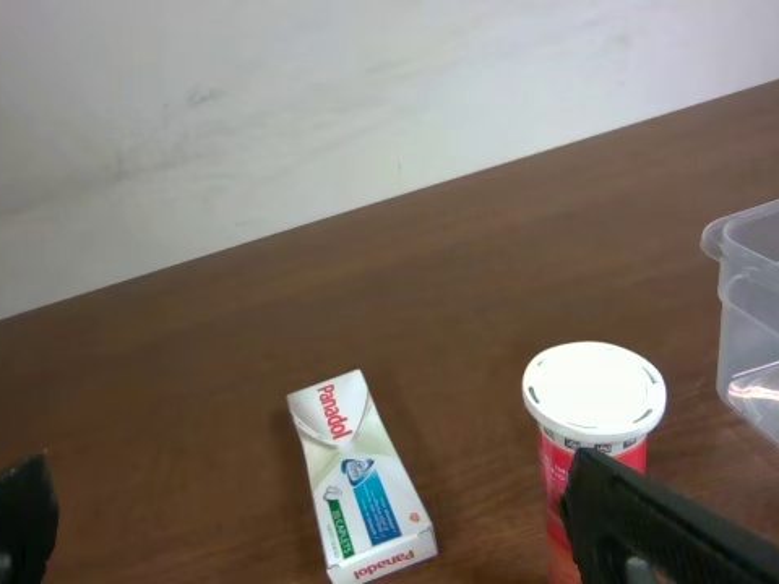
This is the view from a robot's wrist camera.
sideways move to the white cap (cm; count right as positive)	+7.7
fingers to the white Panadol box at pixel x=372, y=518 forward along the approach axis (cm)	10.6
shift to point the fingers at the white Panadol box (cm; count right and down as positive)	+2.8, +13.3
